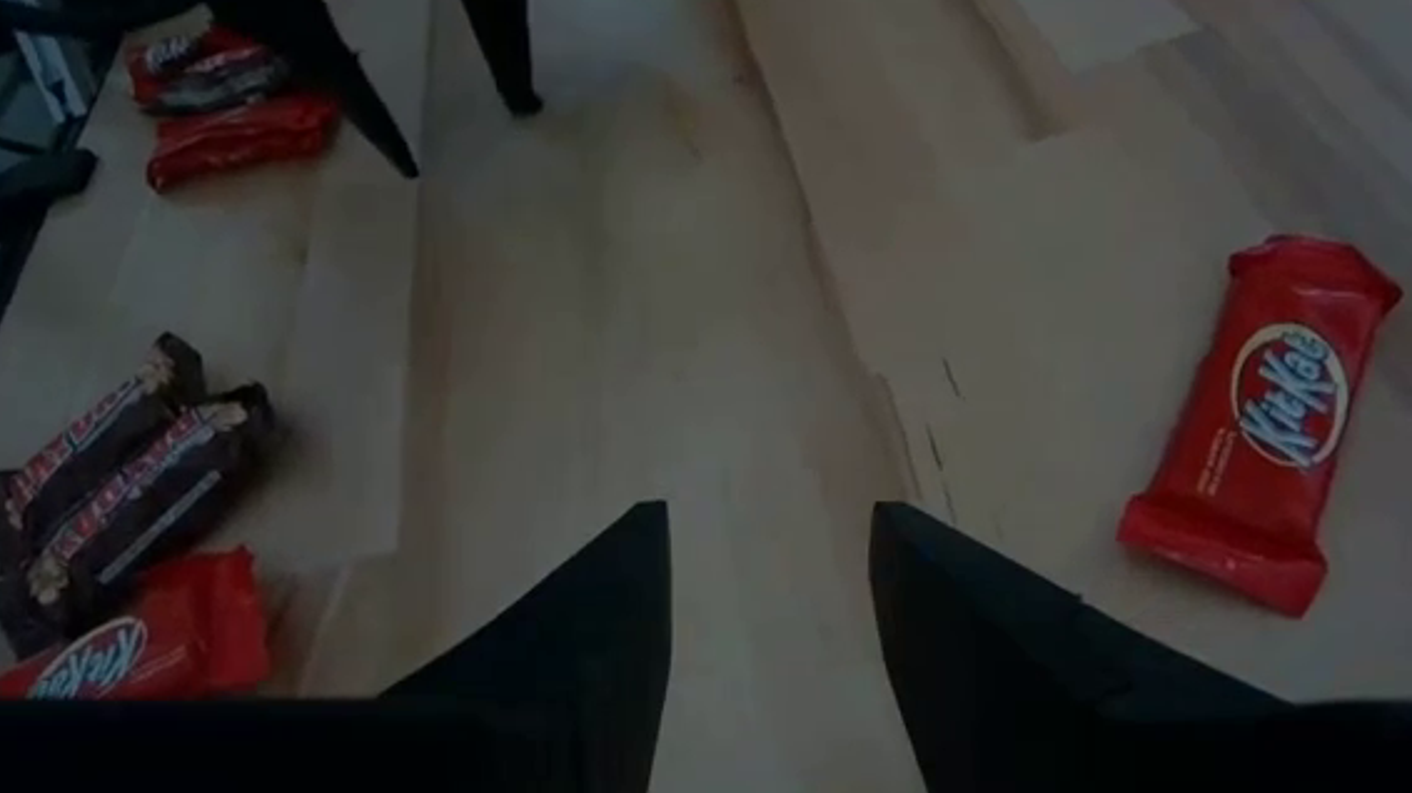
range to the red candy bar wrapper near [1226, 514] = 16.9 cm
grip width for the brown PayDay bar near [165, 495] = 2.9 cm
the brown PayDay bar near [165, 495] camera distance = 23.9 cm
